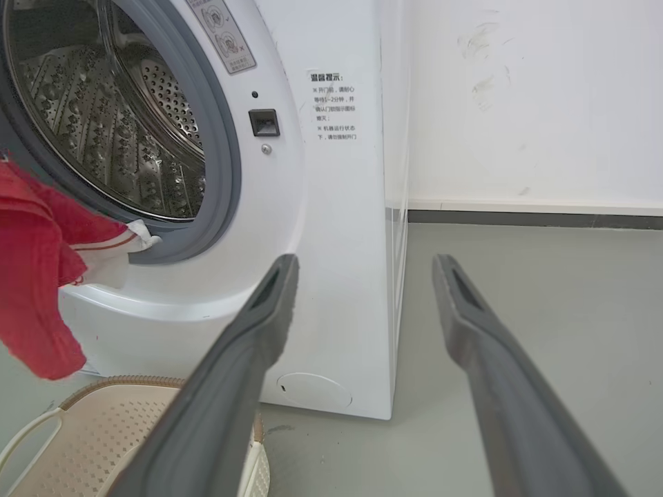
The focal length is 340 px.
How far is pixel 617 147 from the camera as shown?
723mm

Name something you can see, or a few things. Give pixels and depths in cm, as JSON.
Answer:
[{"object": "basket", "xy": [92, 428], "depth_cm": 51.2}, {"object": "machine", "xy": [334, 206], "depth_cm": 29.7}]

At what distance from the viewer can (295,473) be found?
0.515 meters

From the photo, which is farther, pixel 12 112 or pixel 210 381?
pixel 12 112

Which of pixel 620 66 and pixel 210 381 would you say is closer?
pixel 210 381

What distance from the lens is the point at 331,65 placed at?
0.747ft

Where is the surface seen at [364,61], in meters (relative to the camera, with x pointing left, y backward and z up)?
(-0.022, -0.221, 0.124)

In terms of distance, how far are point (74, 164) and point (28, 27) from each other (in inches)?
6.83

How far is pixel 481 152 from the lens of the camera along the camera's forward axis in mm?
821

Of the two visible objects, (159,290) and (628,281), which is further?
(628,281)

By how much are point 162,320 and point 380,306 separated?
305 mm

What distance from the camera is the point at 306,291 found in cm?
37.4

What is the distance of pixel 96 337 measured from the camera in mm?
558

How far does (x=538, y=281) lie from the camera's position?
740mm

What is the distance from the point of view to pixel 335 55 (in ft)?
0.733

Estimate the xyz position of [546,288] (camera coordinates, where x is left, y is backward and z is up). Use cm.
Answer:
(-48.3, -72.0, -9.1)

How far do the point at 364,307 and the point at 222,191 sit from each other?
190 millimetres

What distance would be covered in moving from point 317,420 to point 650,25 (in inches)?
38.24
